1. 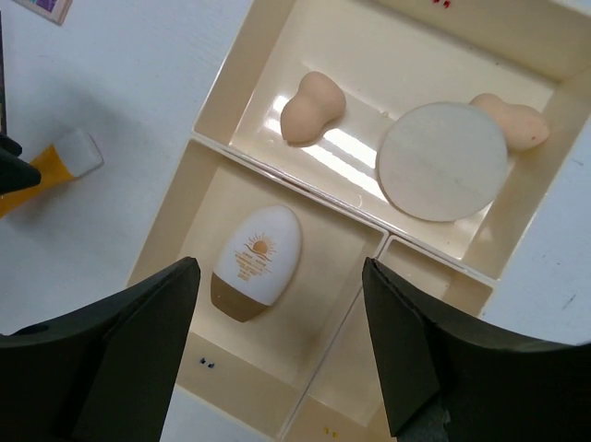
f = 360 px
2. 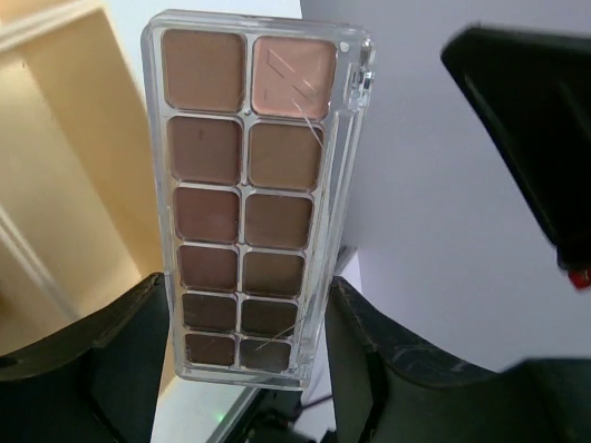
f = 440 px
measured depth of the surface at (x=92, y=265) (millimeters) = 243
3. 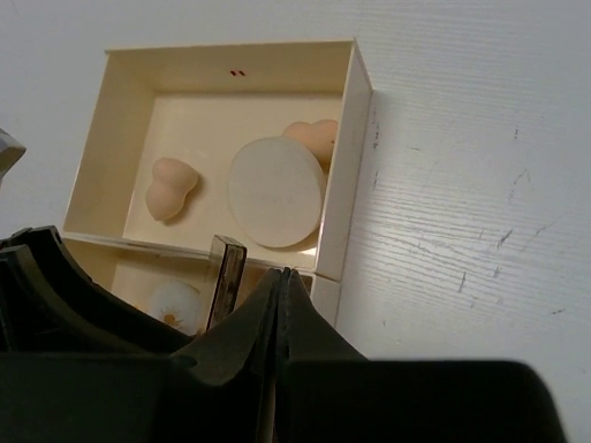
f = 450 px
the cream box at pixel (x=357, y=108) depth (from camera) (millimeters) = 340
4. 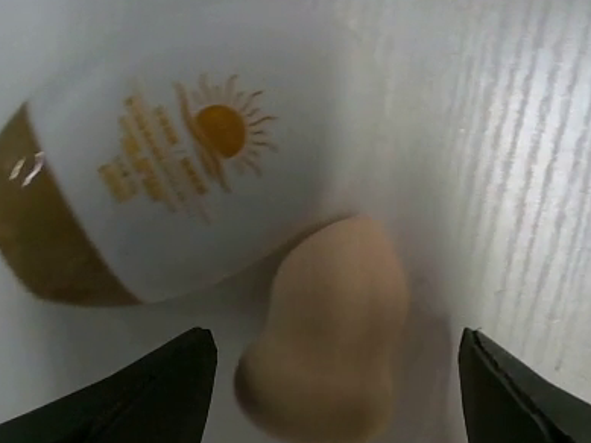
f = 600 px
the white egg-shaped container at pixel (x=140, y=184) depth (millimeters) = 138
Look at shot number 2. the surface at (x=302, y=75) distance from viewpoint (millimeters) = 99
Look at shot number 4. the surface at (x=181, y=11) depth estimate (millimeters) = 155
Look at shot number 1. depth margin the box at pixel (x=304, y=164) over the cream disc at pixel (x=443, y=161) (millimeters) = 45
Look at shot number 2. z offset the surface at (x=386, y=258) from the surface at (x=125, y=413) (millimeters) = 509
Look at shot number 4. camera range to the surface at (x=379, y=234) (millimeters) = 149
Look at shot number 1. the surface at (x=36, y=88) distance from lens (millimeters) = 334
